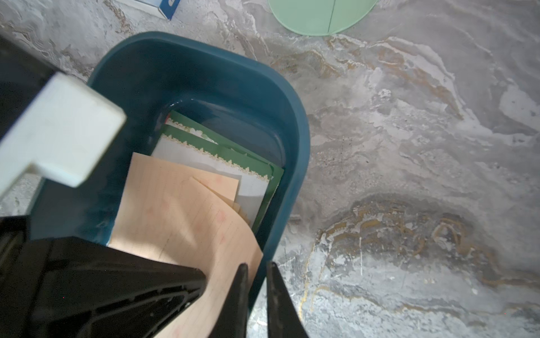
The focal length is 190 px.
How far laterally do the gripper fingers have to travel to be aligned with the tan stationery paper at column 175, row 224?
left 65 mm

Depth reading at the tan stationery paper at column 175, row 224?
145 mm

